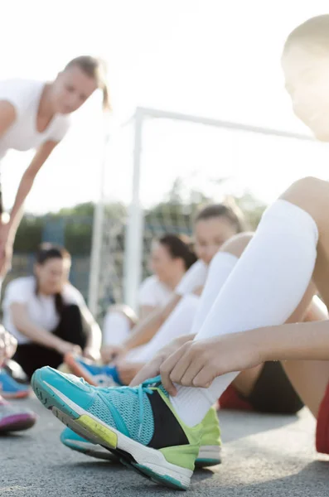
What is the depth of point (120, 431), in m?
0.904
